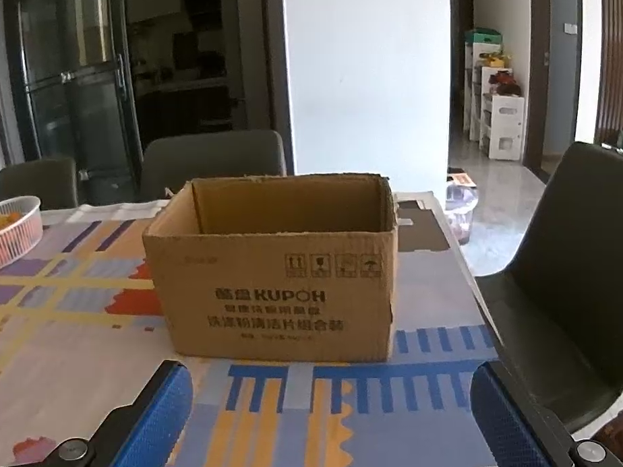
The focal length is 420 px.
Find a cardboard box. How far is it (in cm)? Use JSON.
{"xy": [282, 269], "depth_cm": 35.8}
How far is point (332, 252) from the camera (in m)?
0.347
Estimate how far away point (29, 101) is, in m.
1.611
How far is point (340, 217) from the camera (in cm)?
48.9
